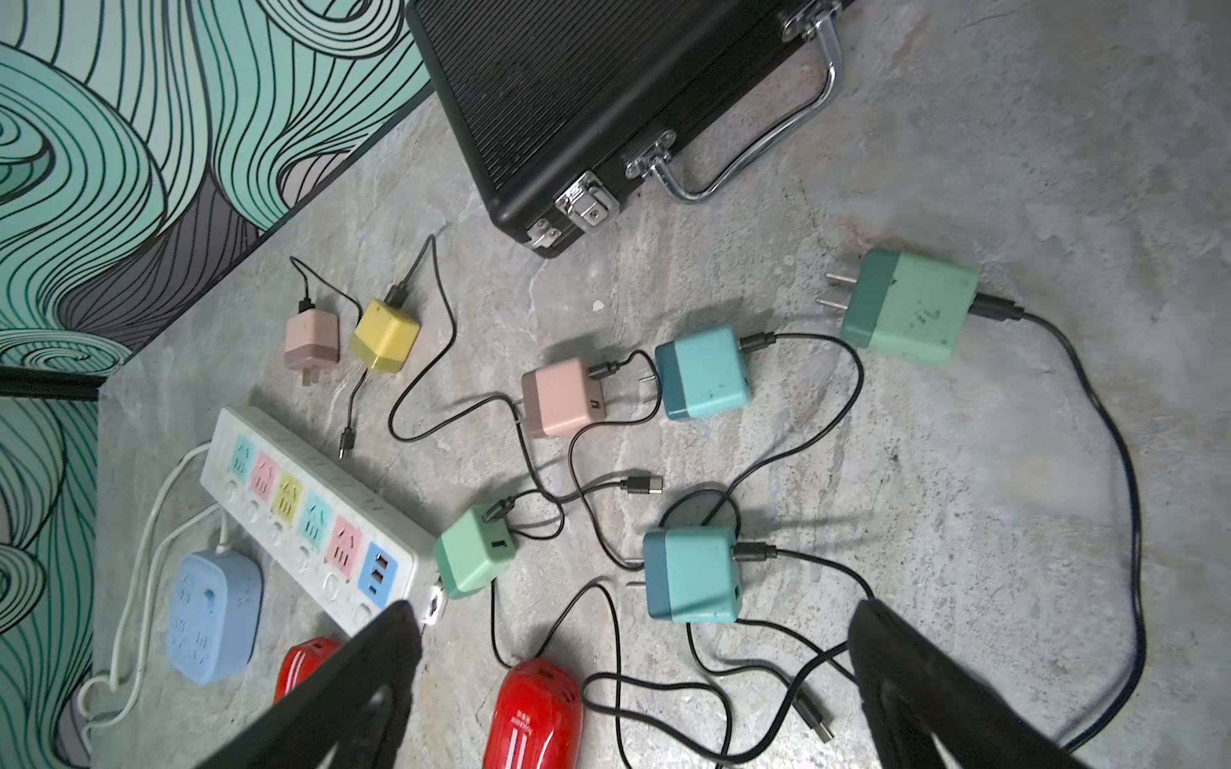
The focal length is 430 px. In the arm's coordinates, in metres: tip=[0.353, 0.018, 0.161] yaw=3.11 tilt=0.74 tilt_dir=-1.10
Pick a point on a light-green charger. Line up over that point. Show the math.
Light-green charger: pixel (476, 554)
Where the gripper would land: (744, 528)
Offset right in the image ≈ -0.164 m
Offset up in the image ≈ -0.021 m
Image right, in the arm's axes = (cos(yaw), sin(yaw)) = (cos(3.11), sin(3.11)) = (-1.000, 0.032)
Image up, in the arm's axes = (-sin(yaw), cos(yaw)) = (-0.032, -1.000)
Move = offset right · image right + offset up · image up = -0.164 · (-1.000, 0.032) + (-0.021) · (-0.032, -1.000) = (0.165, 0.016) m
Goal = tip + move = (0.353, 0.018) + (0.165, 0.016) = (0.518, 0.034) m
Distance to move = √(0.165² + 0.016²) = 0.166 m
Already lined up (within 0.02 m)? 0.166 ≥ 0.02, so no
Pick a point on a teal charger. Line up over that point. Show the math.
Teal charger: pixel (692, 575)
Where the gripper would land: (744, 528)
Offset right in the image ≈ -0.022 m
Offset up in the image ≈ -0.019 m
Image right, in the arm's axes = (cos(yaw), sin(yaw)) = (cos(3.11), sin(3.11)) = (-1.000, 0.032)
Image up, in the arm's axes = (-sin(yaw), cos(yaw)) = (-0.032, -1.000)
Move = offset right · image right + offset up · image up = -0.022 · (-1.000, 0.032) + (-0.019) · (-0.032, -1.000) = (0.023, 0.018) m
Goal = tip + move = (0.353, 0.018) + (0.023, 0.018) = (0.376, 0.036) m
Distance to move = √(0.023² + 0.018²) = 0.029 m
Already lined up (within 0.02 m)? 0.029 ≥ 0.02, so no
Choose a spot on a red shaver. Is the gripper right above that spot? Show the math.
Red shaver: pixel (532, 720)
Where the gripper would land: (744, 528)
Offset right in the image ≈ -0.117 m
Offset up in the image ≈ -0.101 m
Image right, in the arm's axes = (cos(yaw), sin(yaw)) = (cos(3.11), sin(3.11)) = (-1.000, 0.032)
Image up, in the arm's axes = (-sin(yaw), cos(yaw)) = (-0.032, -1.000)
Move = offset right · image right + offset up · image up = -0.117 · (-1.000, 0.032) + (-0.101) · (-0.032, -1.000) = (0.120, 0.097) m
Goal = tip + move = (0.353, 0.018) + (0.120, 0.097) = (0.473, 0.115) m
Distance to move = √(0.120² + 0.097²) = 0.154 m
Lined up (within 0.02 m)? 0.154 ≥ 0.02, so no
